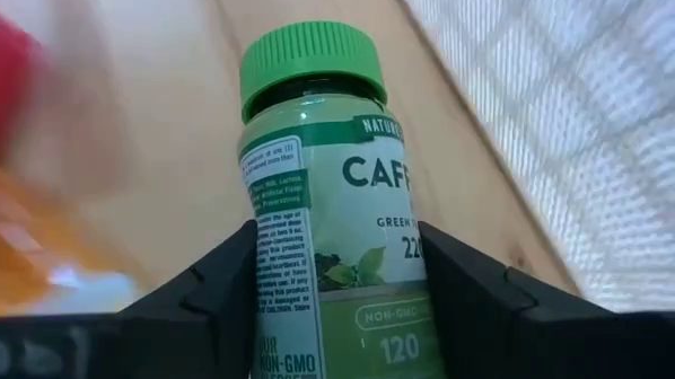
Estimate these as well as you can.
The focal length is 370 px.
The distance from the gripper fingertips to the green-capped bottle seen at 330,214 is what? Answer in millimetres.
That's about 30 millimetres.

